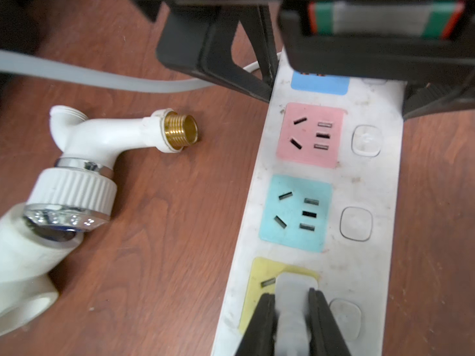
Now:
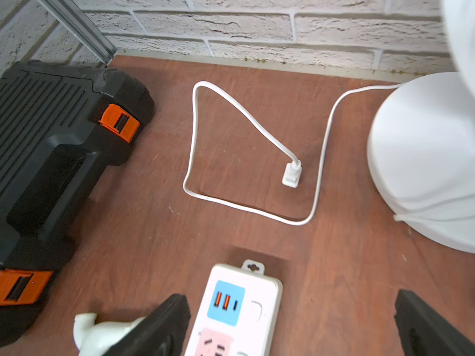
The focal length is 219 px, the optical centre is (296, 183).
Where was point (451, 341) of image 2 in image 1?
on the gripper
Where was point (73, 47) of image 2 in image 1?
out of view
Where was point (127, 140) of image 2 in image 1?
out of view
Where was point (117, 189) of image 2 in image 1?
out of view
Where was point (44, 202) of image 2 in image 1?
out of view
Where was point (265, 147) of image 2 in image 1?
out of view
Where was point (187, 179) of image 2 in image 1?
out of view
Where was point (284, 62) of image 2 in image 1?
out of view
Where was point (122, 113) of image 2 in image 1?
out of view
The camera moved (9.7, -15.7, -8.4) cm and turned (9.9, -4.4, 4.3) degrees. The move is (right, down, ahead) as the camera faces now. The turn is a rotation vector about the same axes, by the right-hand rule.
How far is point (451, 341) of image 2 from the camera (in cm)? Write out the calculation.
Same point in image 1: it moves with the camera, so can't triangulate
Depth ~ 6.6 cm
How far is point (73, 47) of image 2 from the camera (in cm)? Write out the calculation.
Same point in image 1: out of view, so can't triangulate
Depth ~ 46.8 cm
